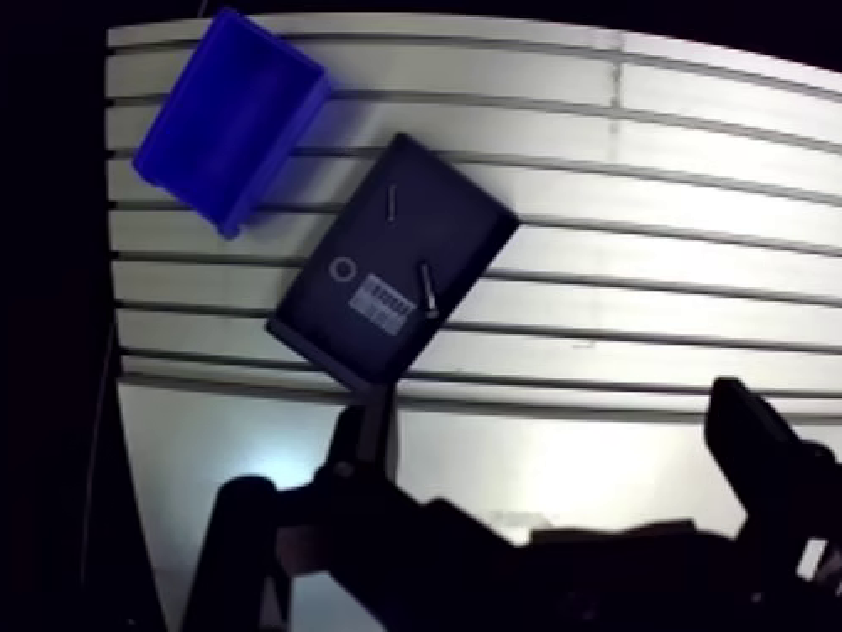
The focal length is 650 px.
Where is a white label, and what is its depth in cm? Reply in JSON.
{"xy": [377, 300], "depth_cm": 57.0}
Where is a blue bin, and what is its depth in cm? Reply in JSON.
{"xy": [247, 98], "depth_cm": 52.4}
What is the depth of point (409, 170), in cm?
53.6
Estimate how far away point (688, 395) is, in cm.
59.4
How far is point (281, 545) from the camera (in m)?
0.12
